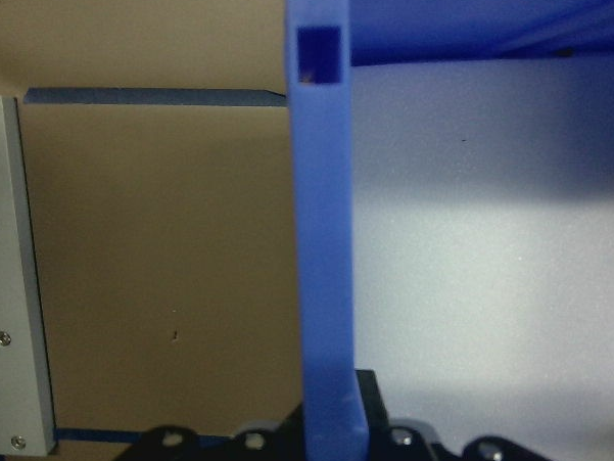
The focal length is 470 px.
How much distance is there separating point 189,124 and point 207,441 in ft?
0.73

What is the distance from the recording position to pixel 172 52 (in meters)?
0.29

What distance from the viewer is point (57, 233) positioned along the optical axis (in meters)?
0.32

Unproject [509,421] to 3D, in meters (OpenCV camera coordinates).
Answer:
(0.111, 0.105, 0.258)

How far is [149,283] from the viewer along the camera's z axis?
1.047 feet

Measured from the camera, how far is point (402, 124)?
22.2 centimetres

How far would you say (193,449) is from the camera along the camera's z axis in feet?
0.35

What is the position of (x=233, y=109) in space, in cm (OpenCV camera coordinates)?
(-4.6, -7.5, 29.3)

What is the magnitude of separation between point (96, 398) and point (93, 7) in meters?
0.26

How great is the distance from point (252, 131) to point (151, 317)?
14.4 centimetres

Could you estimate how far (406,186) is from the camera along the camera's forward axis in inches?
8.97

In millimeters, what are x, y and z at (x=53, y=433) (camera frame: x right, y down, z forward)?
(-185, 149, 346)

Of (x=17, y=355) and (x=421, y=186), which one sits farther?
(x=17, y=355)

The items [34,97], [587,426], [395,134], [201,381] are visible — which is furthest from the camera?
[201,381]

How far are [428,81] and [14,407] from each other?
1.135 ft

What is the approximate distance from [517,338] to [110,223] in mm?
256

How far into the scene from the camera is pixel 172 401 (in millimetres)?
336

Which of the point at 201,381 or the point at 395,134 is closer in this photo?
the point at 395,134

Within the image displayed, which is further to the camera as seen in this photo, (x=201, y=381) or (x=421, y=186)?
(x=201, y=381)

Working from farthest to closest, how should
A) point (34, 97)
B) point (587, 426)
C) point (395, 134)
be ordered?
point (34, 97) > point (587, 426) > point (395, 134)

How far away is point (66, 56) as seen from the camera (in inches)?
11.48

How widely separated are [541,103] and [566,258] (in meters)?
0.08

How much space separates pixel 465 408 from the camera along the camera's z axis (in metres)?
0.26
